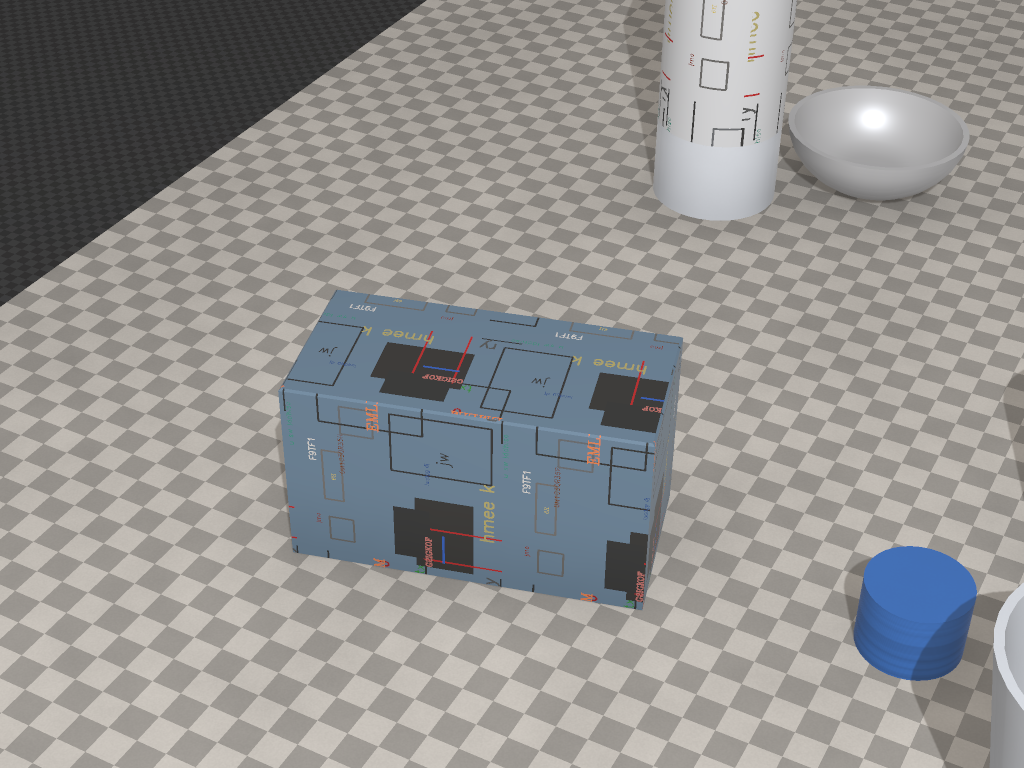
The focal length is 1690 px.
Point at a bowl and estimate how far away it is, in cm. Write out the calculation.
Position in the image: (877, 140)
Edge pixels: (792, 143), (967, 143)
Apparent size = 967 - 792 = 175 px
Actual size ≈ 8.5 cm
Depth = focal length * actual size / apparent size = 1690 * 8.5 / 175 = 82.1 cm
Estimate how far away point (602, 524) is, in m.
0.580
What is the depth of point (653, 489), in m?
0.573
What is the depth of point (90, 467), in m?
0.662
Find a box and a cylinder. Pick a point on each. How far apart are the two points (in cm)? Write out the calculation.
Box: pixel (482, 446), depth ≈ 57.2 cm
Cylinder: pixel (914, 613), depth ≈ 56.2 cm
Difference in the image plane ≈ 15.4 cm
Depth difference = 57.2 - 56.2 = 1.0 cm
Distance = sqrt(difference in the image plane^2 + depth difference^2) = sqrt(15.4^2 + 1.0^2) = 15.4 cm
